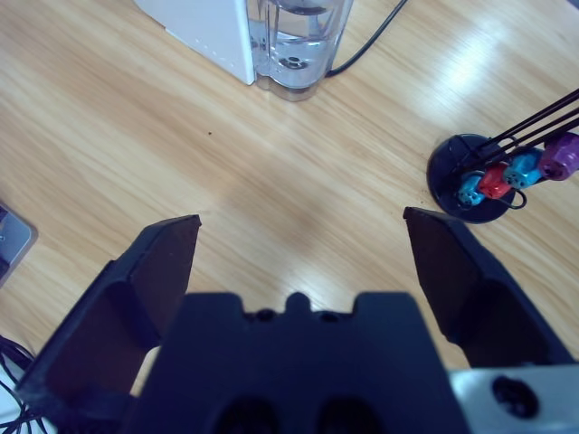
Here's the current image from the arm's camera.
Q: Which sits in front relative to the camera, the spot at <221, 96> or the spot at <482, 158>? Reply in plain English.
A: The spot at <482, 158> is in front.
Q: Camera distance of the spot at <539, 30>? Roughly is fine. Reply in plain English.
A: It's roughly 36 cm from the lens.
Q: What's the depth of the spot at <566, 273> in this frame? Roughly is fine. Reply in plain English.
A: Approximately 32 cm.
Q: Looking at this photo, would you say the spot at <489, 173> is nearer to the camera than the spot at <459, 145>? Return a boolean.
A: true
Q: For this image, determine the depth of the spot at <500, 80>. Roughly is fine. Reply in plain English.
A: 35 cm, roughly.
